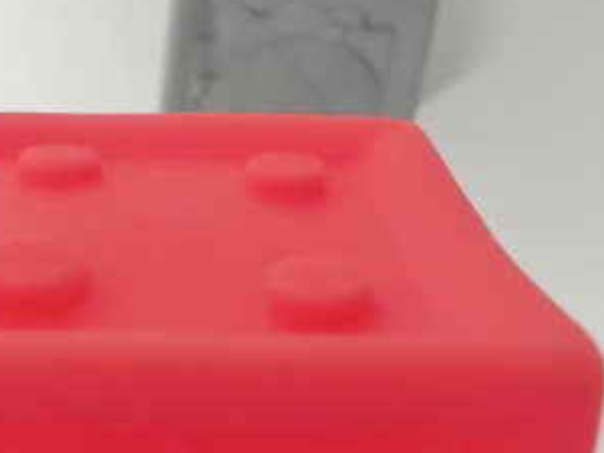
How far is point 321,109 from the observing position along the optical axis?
0.215 metres

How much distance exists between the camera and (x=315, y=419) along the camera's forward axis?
6.9cm

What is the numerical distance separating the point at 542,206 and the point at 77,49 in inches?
5.17

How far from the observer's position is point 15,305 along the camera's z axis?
0.070 m

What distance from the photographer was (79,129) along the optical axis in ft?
0.319

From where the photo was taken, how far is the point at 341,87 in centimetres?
21.4

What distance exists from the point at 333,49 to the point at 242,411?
0.499 feet

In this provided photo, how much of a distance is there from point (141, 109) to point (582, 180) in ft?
0.390

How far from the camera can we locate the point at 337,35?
0.690 ft

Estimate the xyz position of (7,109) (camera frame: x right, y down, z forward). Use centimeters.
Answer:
(-7.8, -3.1, 26.1)

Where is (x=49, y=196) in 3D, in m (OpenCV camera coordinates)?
(-0.022, -0.003, 0.088)

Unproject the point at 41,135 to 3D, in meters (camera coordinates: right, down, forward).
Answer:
(-0.025, -0.009, 0.097)

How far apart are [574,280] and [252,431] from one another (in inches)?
9.43

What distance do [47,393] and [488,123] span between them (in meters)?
0.223

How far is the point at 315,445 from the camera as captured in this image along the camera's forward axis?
69 millimetres

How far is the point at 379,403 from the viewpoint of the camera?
0.227ft

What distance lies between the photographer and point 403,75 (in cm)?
21.4
